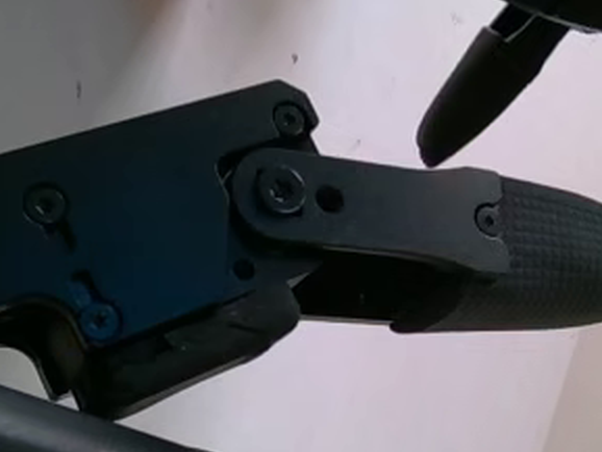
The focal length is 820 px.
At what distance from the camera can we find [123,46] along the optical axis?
0.170 m

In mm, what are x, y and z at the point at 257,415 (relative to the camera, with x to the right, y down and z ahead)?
(-12, 51, 216)

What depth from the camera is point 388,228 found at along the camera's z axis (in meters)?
0.086

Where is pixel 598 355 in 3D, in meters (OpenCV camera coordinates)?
(0.159, 0.069, 0.424)

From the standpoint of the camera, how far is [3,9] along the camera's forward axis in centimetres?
14.8

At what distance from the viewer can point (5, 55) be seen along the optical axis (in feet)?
0.489

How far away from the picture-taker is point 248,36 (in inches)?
7.91

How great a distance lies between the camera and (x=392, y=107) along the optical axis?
260mm

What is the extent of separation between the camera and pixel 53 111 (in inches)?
6.24

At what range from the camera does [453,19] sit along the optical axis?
282 millimetres

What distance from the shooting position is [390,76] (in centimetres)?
25.6
